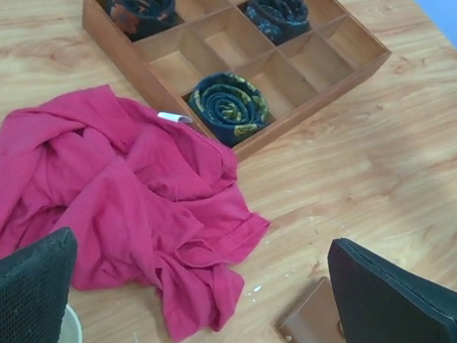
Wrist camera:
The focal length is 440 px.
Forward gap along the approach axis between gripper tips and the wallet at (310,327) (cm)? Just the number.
8.7
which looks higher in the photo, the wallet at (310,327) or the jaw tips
the jaw tips
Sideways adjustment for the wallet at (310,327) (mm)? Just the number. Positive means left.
-103
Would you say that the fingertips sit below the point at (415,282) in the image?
no
